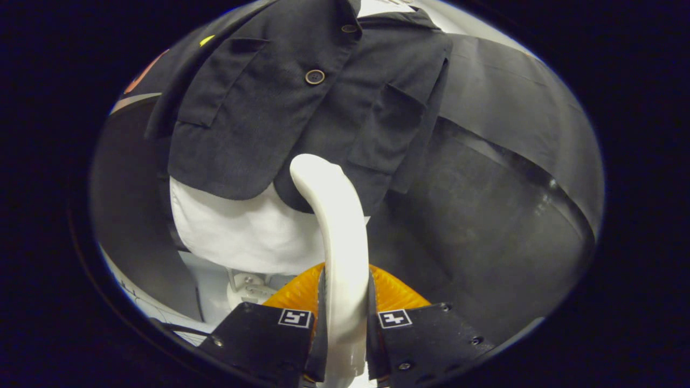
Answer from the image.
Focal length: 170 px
The distance from the camera to point x=340, y=303 is nine centimetres.
Given point x=395, y=296 and point x=267, y=315, the farther one from the lens is point x=395, y=296.
The range from the camera to point x=352, y=249 is eleven centimetres.
From point x=352, y=249 to point x=301, y=284 it is five centimetres.
